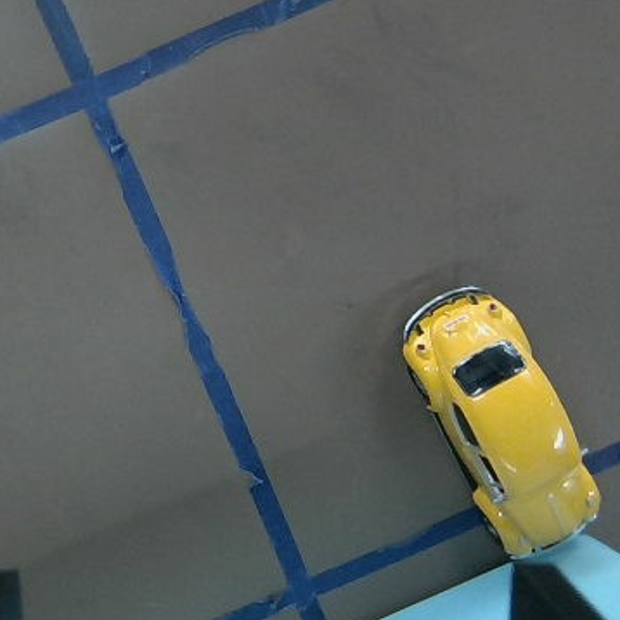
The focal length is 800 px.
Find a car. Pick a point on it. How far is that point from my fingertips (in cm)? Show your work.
Where the fingertips would meet: pixel (262, 591), depth ≈ 16.0 cm
Car: pixel (487, 392), depth ≈ 28.6 cm
Forward = object depth − fingertip depth = 28.6 − 16.0 = 12.6 cm
Right of the fingertips ≈ 8.9 cm
Down from the fingertips ≈ -2.4 cm
Straight-line distance = √(forward² + right² + down²) = √(12.6² + 8.9² + (-2.4)²) = 15.6 cm
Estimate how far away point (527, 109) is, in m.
0.301
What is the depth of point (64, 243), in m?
0.300
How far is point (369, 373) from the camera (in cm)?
31.5
